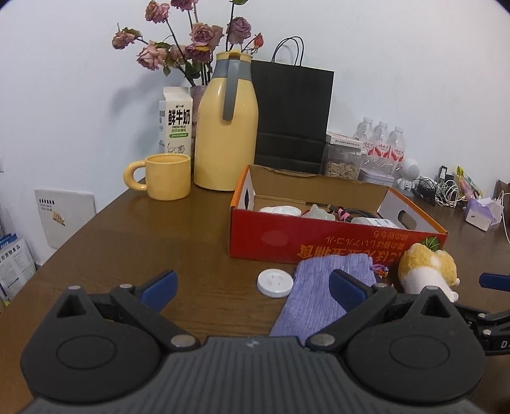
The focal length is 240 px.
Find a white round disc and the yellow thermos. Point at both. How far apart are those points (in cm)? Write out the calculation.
White round disc: at (275, 282), depth ≈ 25.5 cm
Yellow thermos: at (227, 127), depth ≈ 46.4 cm
Gap in the image plane ≈ 26.4 cm
Depth gap = 46.4 - 25.5 = 20.9 cm
Total distance = sqrt(gap in the image plane^2 + depth gap^2) = sqrt(26.4^2 + 20.9^2) = 33.7 cm
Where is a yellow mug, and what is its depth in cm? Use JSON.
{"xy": [166, 176], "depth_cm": 43.0}
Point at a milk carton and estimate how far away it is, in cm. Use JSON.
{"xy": [176, 121], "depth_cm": 54.1}
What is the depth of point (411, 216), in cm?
38.0
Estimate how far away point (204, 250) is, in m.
0.315
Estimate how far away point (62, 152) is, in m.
0.731
